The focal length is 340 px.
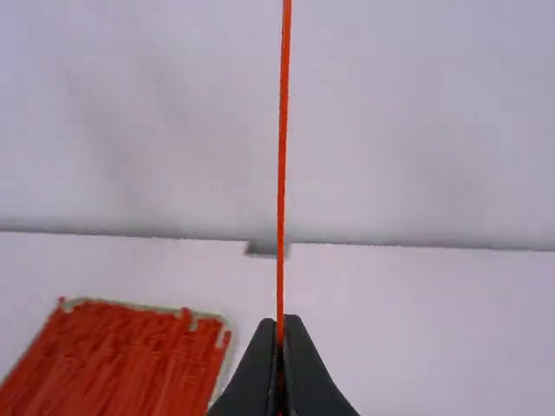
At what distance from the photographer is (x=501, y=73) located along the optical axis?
0.323 metres

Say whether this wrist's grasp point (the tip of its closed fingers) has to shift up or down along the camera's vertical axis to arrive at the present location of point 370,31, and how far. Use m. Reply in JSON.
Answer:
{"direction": "up", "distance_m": 0.206}

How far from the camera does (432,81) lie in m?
0.339

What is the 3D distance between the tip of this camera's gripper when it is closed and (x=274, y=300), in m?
0.350

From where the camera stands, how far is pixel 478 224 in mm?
443

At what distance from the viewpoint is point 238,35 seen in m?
0.343

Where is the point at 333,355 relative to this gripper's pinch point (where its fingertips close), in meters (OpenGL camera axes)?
(0.059, -0.123, -0.276)

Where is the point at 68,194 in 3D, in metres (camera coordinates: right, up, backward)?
(-0.348, 0.029, -0.558)

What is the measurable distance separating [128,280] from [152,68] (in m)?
0.297

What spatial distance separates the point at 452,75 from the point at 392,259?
0.768 ft

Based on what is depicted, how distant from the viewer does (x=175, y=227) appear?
1.843ft

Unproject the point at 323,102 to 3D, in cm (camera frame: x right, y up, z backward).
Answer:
(4.9, 12.0, -37.4)

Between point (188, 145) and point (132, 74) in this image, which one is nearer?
point (132, 74)

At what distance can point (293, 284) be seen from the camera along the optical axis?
450 millimetres

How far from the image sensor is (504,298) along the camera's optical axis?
0.389m

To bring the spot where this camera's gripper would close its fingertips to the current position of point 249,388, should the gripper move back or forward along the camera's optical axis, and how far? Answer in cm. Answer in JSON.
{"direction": "back", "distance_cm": 3.6}

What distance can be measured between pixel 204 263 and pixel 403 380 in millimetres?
302

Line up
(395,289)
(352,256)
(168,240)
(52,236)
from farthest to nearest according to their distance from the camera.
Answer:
(52,236) > (168,240) > (352,256) > (395,289)

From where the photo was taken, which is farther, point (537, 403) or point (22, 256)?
point (22, 256)

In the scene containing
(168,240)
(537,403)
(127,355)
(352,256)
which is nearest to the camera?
(537,403)

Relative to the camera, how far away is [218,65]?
368 mm

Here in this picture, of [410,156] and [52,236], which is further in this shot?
[52,236]

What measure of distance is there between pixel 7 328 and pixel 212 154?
14.58 inches

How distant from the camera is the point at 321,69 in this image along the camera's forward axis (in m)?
0.351

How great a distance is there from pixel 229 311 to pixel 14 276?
0.376m

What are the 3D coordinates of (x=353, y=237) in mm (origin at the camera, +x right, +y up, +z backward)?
(110, -38, -501)

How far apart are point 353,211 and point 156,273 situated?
0.980 feet
